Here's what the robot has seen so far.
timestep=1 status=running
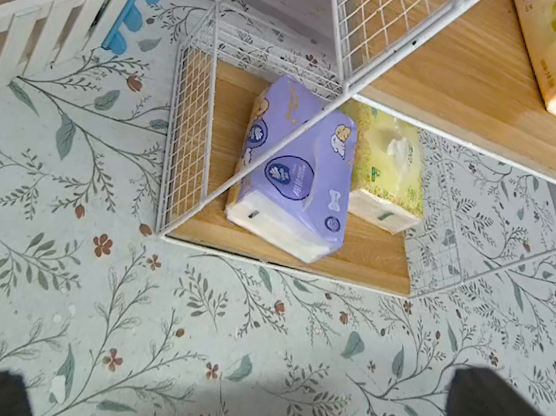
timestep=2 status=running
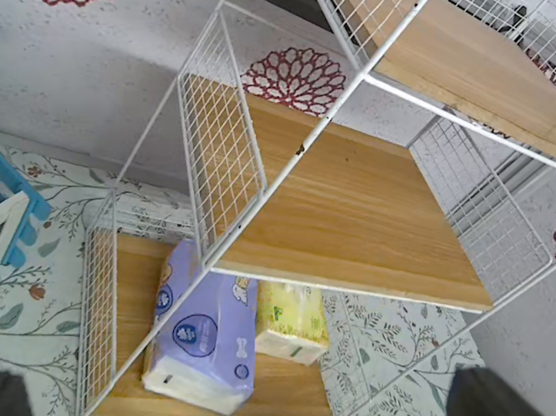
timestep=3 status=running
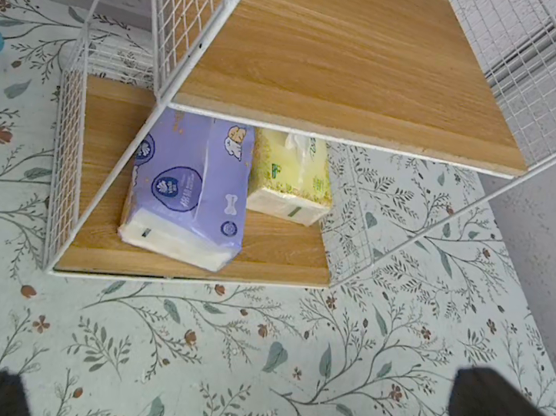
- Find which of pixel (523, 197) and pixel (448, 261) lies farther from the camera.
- Pixel (523, 197) is the more distant one.
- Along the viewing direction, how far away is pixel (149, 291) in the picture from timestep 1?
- Approximately 42.5 cm.
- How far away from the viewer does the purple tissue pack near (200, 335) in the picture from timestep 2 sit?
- Roughly 53.5 cm.
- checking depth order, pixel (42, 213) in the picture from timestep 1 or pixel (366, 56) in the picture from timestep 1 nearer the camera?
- Pixel (366, 56) in the picture from timestep 1 is nearer.
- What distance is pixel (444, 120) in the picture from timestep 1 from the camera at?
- Estimated at 29.3 cm.
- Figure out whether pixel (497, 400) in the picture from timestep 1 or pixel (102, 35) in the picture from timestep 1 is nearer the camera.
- Pixel (497, 400) in the picture from timestep 1, it seems.
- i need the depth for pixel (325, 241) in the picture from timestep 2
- It's 42.5 cm away.
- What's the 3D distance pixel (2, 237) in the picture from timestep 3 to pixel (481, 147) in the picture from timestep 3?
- Around 37.8 cm, point to point.
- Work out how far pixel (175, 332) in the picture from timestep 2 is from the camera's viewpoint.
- Maybe 53.0 cm.
